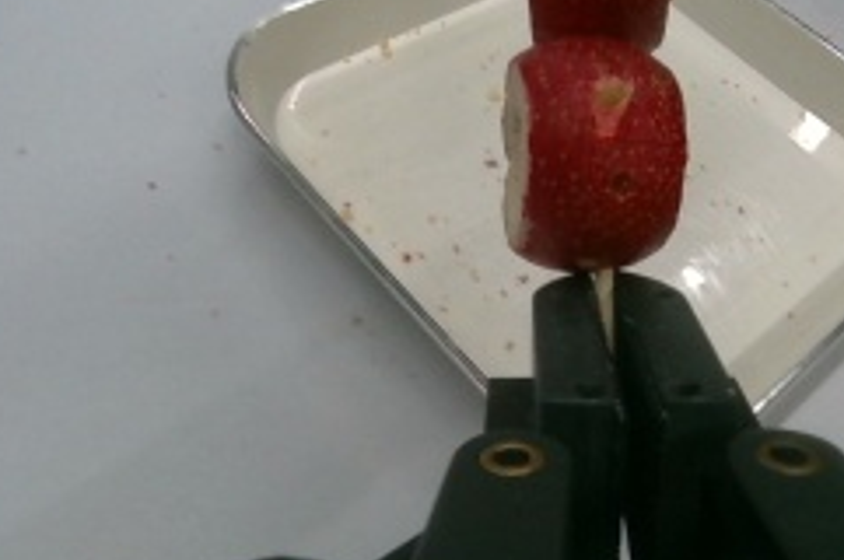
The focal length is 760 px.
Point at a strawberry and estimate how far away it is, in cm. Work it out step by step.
Pixel: (590, 117)
Edges: (593, 40), (593, 267)
Apparent size = 267 − 40 = 227 px
Physical size ≈ 2.7 cm
Distance = focal length × physical size / apparent size = 760 × 2.7 / 227 = 9.0 cm
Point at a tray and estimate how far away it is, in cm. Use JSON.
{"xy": [824, 197], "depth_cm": 20.8}
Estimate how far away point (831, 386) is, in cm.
17.8
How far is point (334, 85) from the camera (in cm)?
20.3
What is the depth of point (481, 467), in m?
0.069
